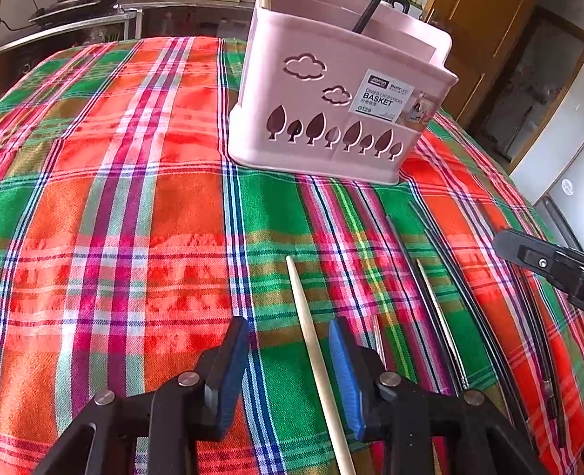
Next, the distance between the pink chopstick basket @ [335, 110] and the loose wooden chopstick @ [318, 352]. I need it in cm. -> 14.8
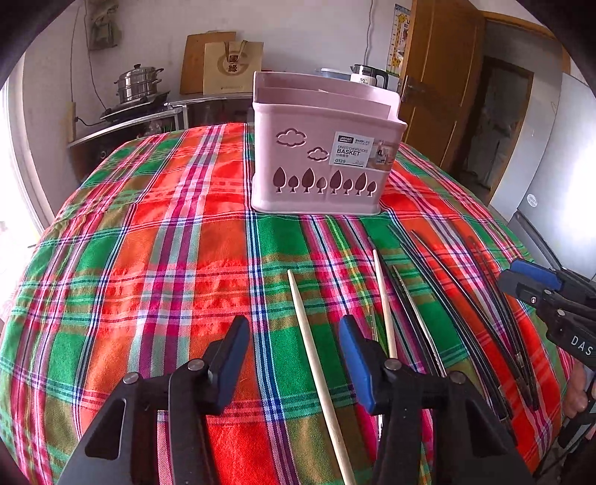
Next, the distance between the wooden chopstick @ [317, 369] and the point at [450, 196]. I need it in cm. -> 36.8
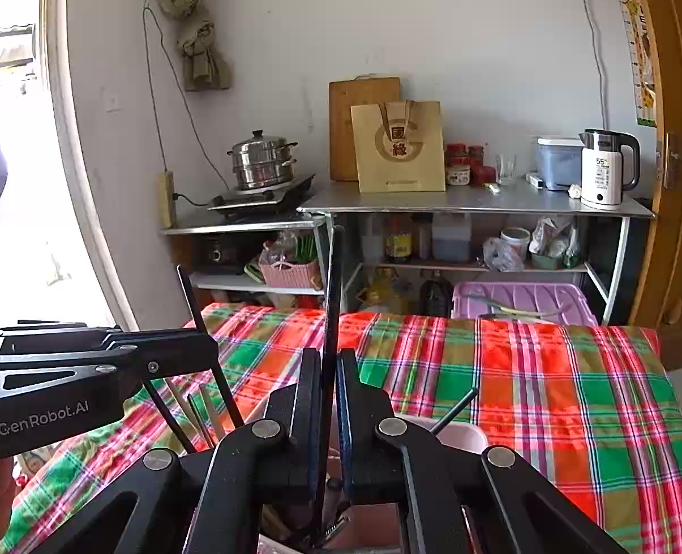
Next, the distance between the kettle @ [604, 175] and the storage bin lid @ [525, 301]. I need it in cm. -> 54.9
